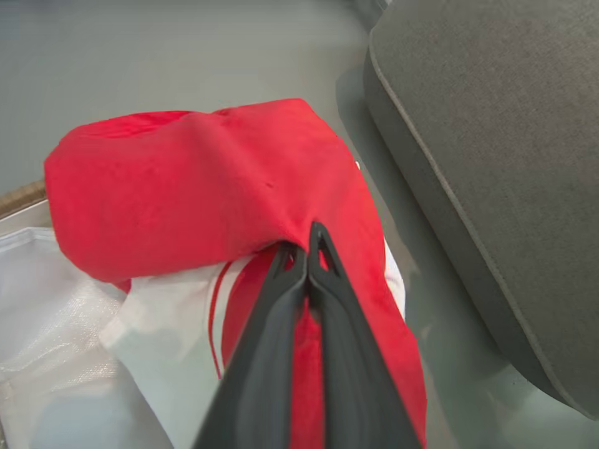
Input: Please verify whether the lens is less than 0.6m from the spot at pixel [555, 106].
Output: Yes.
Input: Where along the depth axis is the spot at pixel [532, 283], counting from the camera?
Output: The depth is 0.322m.
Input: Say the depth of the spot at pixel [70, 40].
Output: It's 0.380m away.
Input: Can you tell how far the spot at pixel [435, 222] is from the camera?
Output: About 0.426m from the camera.
